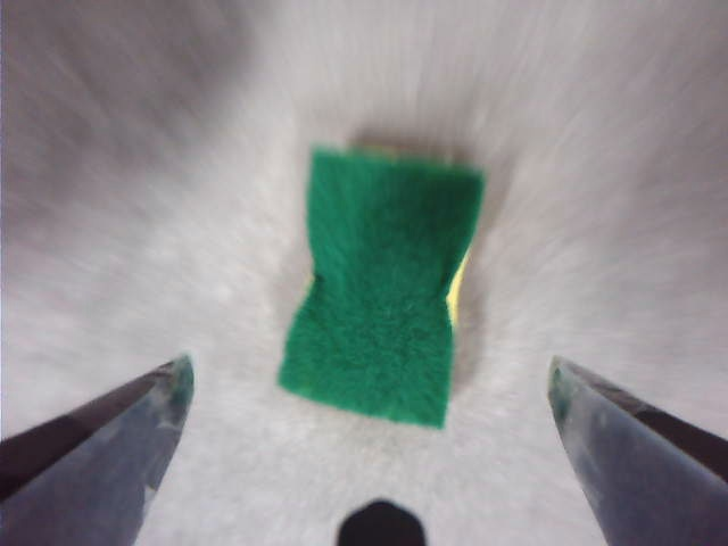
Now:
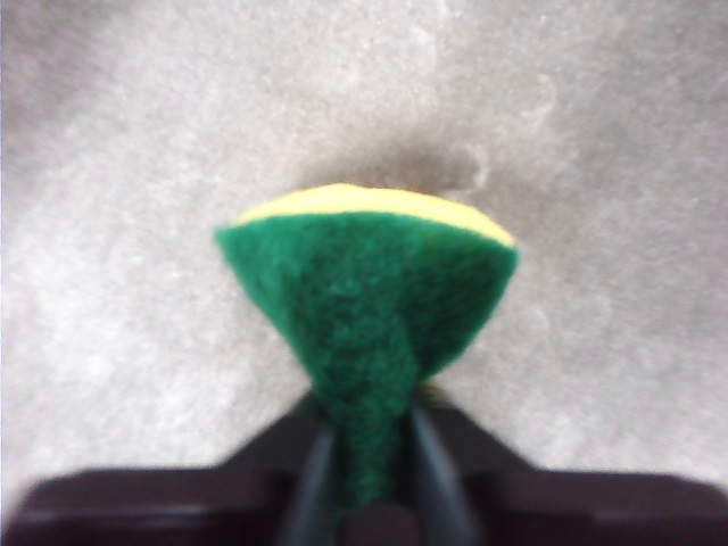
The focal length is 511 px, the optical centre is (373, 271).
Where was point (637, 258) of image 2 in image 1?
[549, 198]
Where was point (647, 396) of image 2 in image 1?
[567, 288]
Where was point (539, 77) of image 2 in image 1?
[477, 95]
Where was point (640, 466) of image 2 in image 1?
[569, 337]
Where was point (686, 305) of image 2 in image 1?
[585, 225]
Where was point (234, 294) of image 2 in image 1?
[303, 239]
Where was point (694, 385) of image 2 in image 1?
[598, 278]
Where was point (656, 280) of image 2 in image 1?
[563, 211]
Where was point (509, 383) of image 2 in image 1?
[476, 286]
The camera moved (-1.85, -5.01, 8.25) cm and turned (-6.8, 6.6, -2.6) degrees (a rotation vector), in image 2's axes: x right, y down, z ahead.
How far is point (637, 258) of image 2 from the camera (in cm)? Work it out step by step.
In image 1: (549, 198)
Lens distortion: small
Corrected for the turn = (549, 198) rotated by (6.8, -6.6, 2.6) degrees = (493, 145)
Parallax in x = 493 - 637 = -144 px
Pixels from centre = 493 - 373 = 120 px
Depth = (focal length * move right - pixels from centre * move ahead) / parallax = (511 * (-1.85) - 120 * 8.25) / (-144) = (-945.35 - 990) / (-144) = -1935.35 / (-144) = 13.4 cm
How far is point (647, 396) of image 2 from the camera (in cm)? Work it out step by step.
In image 1: (567, 288)
Lens distortion: small
Corrected for the turn = (567, 288) rotated by (6.8, -6.6, 2.6) degrees = (503, 235)
Parallax in y = 235 - 396 = -161 px
Pixels from centre = 235 - 271 = -36 px
Depth = (focal length * move down - pixels from centre * move ahead) / parallax = (511 * (-5.01) - (-36) * 8.25) / (-161) = (-2560.11 - (-297)) / (-161) = -2263.11 / (-161) = 14.1 cm
